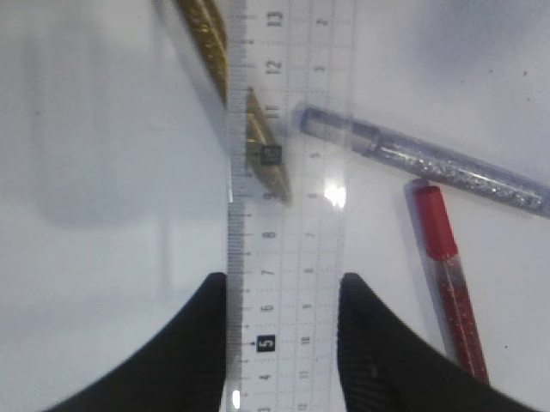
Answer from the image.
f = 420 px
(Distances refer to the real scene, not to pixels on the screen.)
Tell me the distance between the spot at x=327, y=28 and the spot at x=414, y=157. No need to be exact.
4 inches

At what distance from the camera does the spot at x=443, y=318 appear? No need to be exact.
8 inches

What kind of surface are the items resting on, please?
A plain, pale, slightly shiny surface

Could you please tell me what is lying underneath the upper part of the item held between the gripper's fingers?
The tip of a gold glittery pen-like tube is under the clear ruler.

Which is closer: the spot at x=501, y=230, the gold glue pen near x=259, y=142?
The gold glue pen near x=259, y=142

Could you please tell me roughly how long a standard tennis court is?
A standard tennis court is about 23.8 metres (78 feet) long.

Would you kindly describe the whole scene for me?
A transparent ruler with dark numbers runs up the middle of the view, between two dark, blurry gripper fingers at the bottom. Around it are three glittery pen-like tubes: a gold one at the upper left, a silvery one at the right and a red one at the lower right. They are all on a pale surface with soft shadows and a bright reflection on the ruler.

